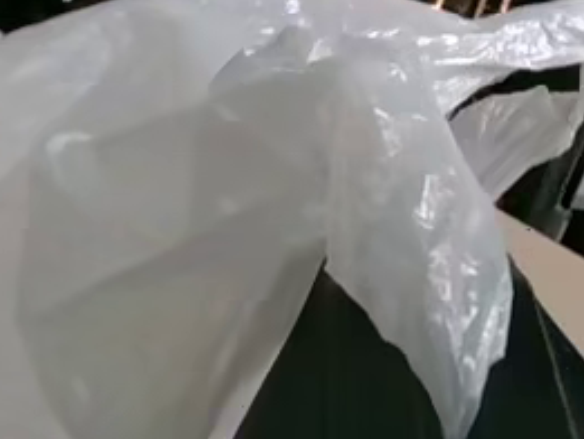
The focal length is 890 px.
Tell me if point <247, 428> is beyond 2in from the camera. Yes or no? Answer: Yes
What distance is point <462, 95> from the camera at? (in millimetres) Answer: Somewhere near 89mm.
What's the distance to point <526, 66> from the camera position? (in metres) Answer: Roughly 0.095m from the viewpoint.
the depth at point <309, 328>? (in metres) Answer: It's 0.068m away.
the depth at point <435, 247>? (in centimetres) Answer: Roughly 6.6cm from the viewpoint.
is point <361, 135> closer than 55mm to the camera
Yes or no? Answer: No
